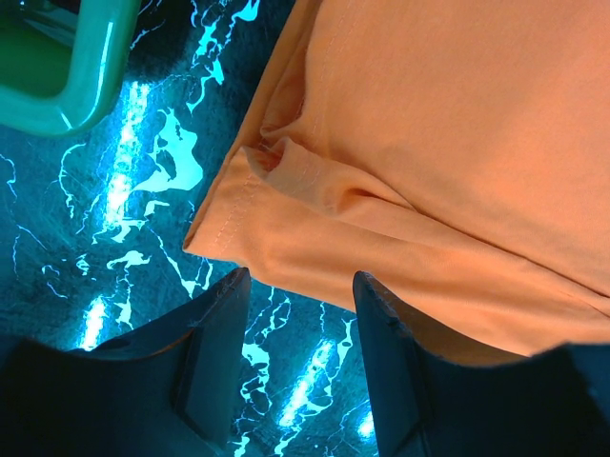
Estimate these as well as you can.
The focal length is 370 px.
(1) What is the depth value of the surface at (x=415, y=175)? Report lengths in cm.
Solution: 19.6
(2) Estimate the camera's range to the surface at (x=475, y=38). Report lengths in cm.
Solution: 17.0
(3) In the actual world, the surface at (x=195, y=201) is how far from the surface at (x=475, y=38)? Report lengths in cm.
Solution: 15.5
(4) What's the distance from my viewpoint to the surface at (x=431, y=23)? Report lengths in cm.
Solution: 16.3
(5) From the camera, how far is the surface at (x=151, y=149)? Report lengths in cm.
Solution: 17.4
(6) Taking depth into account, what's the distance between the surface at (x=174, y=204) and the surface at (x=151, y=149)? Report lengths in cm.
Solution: 2.9
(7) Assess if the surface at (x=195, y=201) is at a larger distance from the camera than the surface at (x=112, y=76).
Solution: Yes
